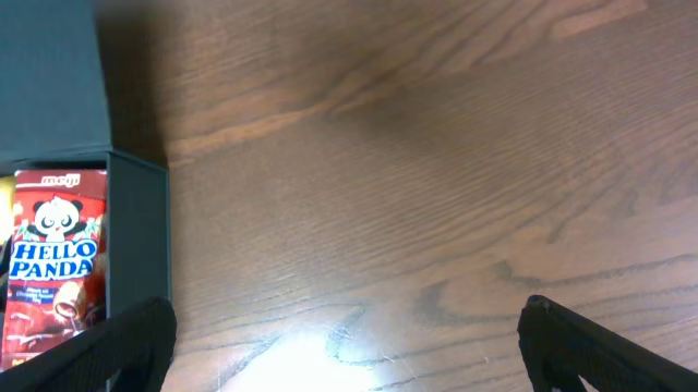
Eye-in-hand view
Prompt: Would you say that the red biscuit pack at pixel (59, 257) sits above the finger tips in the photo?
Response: Yes.

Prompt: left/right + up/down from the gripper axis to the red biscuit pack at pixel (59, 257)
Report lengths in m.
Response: Aligning the claw with the red biscuit pack at pixel (59, 257) in the gripper frame takes 0.211 m to the left and 0.078 m down.

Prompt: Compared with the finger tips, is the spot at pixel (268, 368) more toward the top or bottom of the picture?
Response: The spot at pixel (268, 368) is closer to the bottom edge than the finger tips.

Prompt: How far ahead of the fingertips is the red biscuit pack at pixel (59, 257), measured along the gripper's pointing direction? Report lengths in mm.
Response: Moving straight along its axis, the tool tip reaches the level of the red biscuit pack at pixel (59, 257) after 141 mm.

